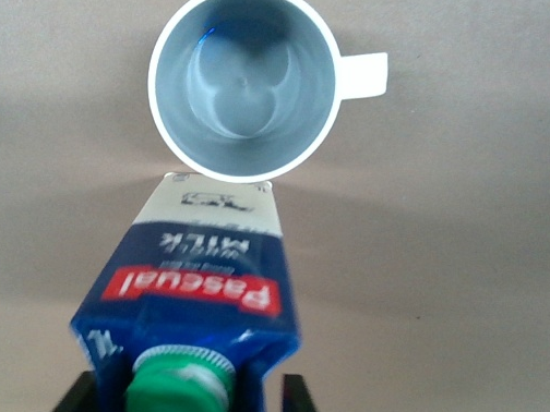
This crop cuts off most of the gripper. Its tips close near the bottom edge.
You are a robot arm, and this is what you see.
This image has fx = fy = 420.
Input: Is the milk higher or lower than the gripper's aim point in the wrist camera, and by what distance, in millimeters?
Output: up 46
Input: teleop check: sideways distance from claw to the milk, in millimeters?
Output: right 3
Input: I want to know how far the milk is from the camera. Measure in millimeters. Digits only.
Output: 131
